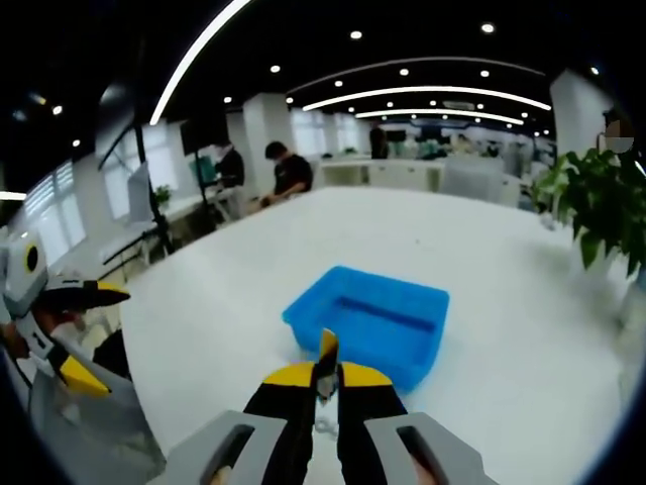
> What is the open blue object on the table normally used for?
Holding or storing small items
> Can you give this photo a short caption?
Robot gripper over a white office table
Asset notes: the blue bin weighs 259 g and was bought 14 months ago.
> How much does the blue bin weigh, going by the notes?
The blue bin weighs 259 g.
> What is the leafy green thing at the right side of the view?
A plant
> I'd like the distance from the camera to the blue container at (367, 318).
Approx. 11.2 inches
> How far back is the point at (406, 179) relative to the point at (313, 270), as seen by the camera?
Approx. 74.9 inches
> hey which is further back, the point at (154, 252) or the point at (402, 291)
The point at (154, 252)
